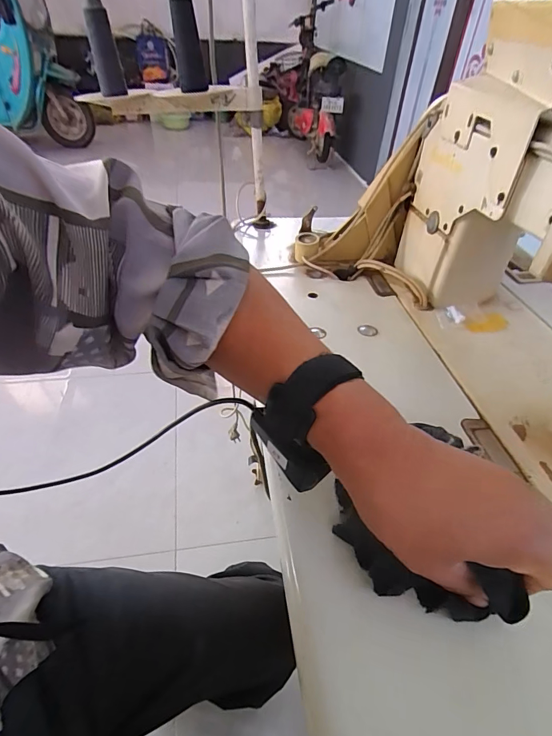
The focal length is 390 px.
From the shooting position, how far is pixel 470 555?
7.81 inches

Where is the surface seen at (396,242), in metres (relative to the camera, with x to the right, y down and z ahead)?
(0.196, -0.191, 0.675)

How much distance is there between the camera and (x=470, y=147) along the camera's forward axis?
48.7cm

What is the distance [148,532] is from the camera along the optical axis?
1.093 m

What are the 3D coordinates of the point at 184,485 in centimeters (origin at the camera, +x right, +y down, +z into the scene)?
(-30.2, 39.9, 121.6)

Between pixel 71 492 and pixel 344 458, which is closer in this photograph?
pixel 344 458

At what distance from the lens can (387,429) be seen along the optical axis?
0.740 feet

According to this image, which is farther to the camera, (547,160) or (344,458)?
(547,160)

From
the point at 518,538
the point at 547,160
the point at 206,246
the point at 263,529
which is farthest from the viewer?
the point at 263,529

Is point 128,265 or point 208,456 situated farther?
point 208,456

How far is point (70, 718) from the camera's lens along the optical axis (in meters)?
0.348

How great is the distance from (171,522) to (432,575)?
1.056 m

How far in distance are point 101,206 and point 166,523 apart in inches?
41.75

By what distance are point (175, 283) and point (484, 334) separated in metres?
0.427

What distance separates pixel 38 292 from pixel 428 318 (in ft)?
1.555

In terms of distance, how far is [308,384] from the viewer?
0.232 m

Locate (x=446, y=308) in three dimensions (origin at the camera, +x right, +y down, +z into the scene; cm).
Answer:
(23.7, -7.4, 56.1)

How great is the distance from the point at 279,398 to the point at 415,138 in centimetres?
51.6

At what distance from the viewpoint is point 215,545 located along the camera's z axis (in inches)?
42.05

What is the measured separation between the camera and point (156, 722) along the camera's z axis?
1.302ft

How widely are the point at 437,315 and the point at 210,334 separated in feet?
1.343

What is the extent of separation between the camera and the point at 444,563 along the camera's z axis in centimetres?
20.8

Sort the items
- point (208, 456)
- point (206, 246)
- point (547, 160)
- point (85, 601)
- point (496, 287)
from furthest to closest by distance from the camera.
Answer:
point (208, 456), point (496, 287), point (85, 601), point (547, 160), point (206, 246)
